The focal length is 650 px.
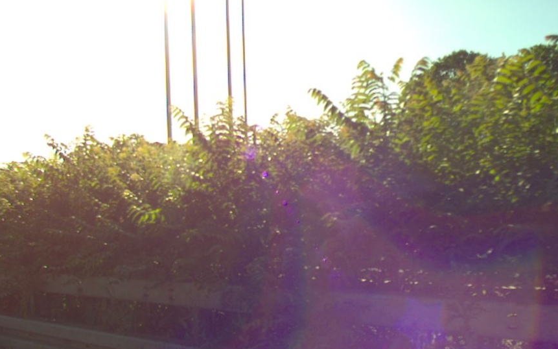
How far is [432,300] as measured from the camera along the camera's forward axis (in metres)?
3.31

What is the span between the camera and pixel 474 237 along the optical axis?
3367mm

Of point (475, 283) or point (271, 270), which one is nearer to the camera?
point (475, 283)

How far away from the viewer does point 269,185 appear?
430 cm

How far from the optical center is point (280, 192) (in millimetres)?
4411

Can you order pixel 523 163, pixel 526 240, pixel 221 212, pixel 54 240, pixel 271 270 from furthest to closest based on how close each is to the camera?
1. pixel 54 240
2. pixel 221 212
3. pixel 271 270
4. pixel 523 163
5. pixel 526 240

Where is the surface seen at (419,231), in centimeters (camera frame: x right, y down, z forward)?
(74, 29, 335)

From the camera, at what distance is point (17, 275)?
637cm

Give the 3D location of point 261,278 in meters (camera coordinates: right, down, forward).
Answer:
(-0.11, 0.67, 4.25)

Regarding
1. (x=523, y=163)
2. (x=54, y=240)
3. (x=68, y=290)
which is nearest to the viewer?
(x=523, y=163)

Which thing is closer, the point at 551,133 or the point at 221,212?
the point at 551,133

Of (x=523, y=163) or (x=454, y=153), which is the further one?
(x=454, y=153)

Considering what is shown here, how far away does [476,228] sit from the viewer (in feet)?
11.3

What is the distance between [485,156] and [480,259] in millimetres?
519

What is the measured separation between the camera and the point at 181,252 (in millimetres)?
4813

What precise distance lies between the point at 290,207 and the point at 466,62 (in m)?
1.62

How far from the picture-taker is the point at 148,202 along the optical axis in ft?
17.1

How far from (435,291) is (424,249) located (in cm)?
25

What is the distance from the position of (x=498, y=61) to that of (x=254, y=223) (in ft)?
5.94

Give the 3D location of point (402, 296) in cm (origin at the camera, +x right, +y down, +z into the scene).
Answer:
(70, 67, 357)

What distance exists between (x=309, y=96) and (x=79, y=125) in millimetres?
2713

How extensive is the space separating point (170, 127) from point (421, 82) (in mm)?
64699

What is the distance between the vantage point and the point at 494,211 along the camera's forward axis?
340 centimetres
